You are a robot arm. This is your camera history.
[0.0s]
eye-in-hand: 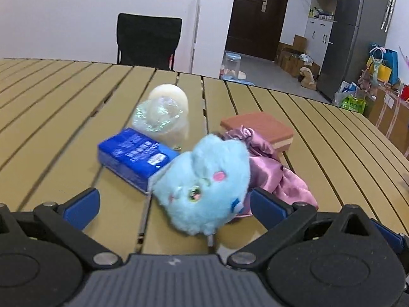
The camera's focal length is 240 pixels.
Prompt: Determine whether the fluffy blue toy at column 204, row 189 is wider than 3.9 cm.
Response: yes

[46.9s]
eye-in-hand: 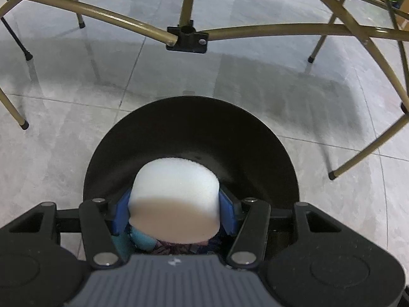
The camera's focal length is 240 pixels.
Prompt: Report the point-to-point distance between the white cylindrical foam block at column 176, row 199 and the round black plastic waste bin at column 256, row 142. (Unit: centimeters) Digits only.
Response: 17.8

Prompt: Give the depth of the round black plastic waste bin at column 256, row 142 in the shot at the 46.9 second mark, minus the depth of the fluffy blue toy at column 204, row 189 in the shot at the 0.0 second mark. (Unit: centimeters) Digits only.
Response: 9.5

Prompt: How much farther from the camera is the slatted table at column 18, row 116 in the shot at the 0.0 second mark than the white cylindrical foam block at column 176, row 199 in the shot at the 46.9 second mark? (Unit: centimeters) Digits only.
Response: 19.7

